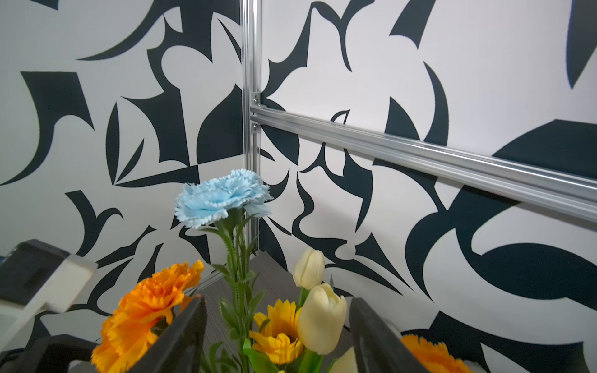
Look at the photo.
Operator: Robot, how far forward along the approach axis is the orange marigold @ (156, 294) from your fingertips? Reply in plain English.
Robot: Depth-wise, along the approach, the orange marigold @ (156, 294) lies in front of the fingers by 3.4 centimeters.
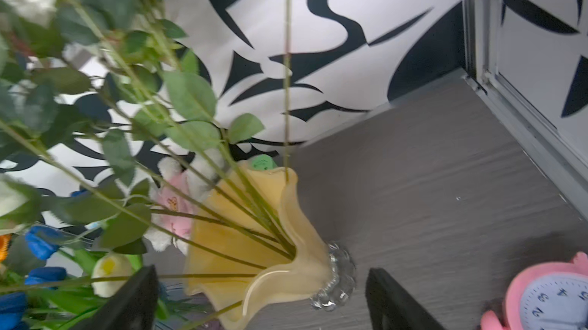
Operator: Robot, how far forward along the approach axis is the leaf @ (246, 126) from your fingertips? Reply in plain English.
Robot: Depth-wise, along the approach, the leaf @ (246, 126) lies in front of the fingers by 20.4 centimeters.
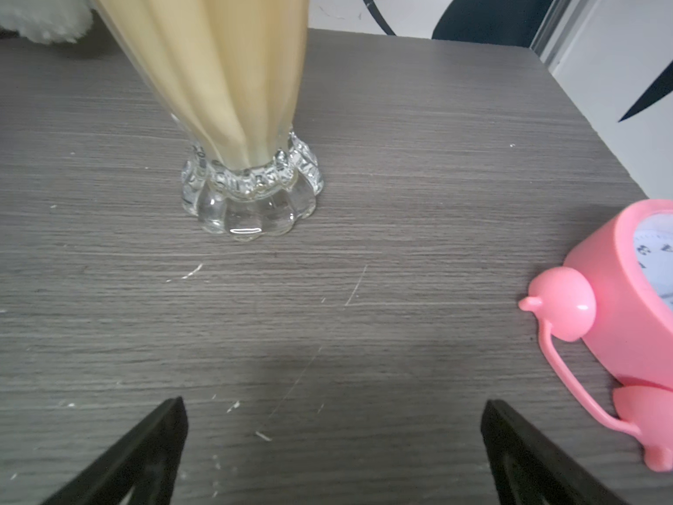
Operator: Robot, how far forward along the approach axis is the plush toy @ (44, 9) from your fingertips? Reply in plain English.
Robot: Depth-wise, along the approach, the plush toy @ (44, 9) lies in front of the fingers by 19.4 centimeters.
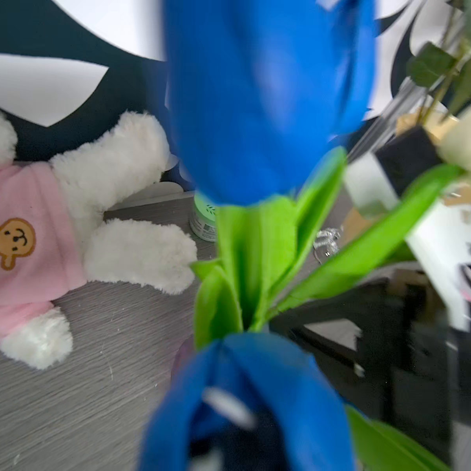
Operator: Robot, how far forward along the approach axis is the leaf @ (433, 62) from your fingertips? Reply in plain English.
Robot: Depth-wise, along the approach, the leaf @ (433, 62) lies in front of the fingers by 19.2 centimeters.
